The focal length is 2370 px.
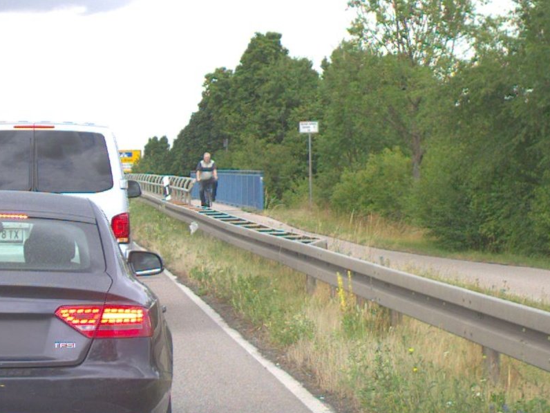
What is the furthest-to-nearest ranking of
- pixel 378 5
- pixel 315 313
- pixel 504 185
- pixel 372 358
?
pixel 378 5 → pixel 504 185 → pixel 315 313 → pixel 372 358

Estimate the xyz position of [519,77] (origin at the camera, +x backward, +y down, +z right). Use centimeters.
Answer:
(-4047, -218, 415)

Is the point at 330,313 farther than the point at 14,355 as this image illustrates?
Yes

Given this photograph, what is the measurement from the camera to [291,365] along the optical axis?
18.5 meters

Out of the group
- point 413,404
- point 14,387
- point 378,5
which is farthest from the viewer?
point 378,5

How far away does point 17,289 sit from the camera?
10.2 m

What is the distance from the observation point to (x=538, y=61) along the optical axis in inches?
1478

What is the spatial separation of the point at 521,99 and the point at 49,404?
31898 mm

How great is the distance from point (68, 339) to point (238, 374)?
7.52m

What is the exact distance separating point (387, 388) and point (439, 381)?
1.97 feet

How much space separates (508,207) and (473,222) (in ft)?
3.93

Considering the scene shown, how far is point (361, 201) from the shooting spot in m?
61.2

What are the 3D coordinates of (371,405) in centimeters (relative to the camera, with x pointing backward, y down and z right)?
(-1518, 126, 62)

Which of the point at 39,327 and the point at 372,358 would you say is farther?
the point at 372,358

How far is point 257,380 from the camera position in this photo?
17.2 metres

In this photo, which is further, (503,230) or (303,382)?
(503,230)

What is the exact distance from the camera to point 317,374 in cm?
1744

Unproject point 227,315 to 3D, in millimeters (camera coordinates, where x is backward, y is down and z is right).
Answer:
(-24740, 1130, -492)

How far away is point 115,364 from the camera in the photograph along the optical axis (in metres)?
10.2

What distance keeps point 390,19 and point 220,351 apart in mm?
31745

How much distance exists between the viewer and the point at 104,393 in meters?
10.1

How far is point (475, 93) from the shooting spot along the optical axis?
4097 cm

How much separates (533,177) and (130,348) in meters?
34.4
